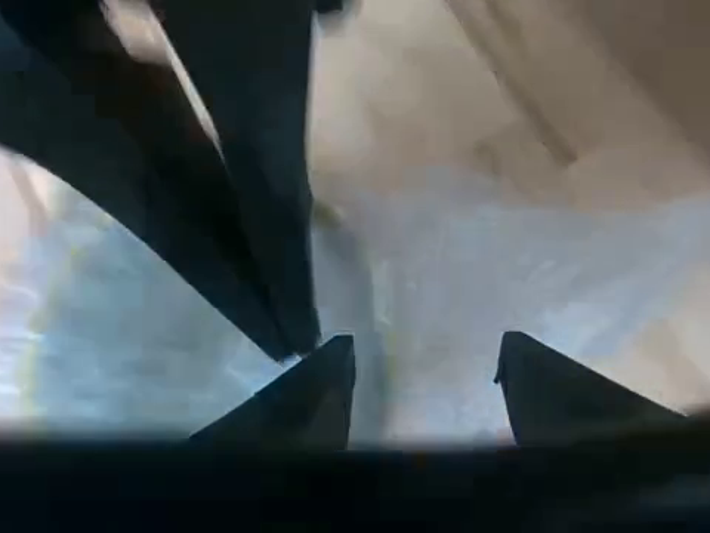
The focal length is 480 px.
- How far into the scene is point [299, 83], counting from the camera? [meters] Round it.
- 0.09 m.
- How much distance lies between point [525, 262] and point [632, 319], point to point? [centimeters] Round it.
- 5 cm.
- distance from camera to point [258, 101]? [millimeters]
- 92 mm.
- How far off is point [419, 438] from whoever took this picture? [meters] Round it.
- 0.20 m.
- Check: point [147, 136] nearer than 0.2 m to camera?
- Yes.
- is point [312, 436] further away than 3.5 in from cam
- No.
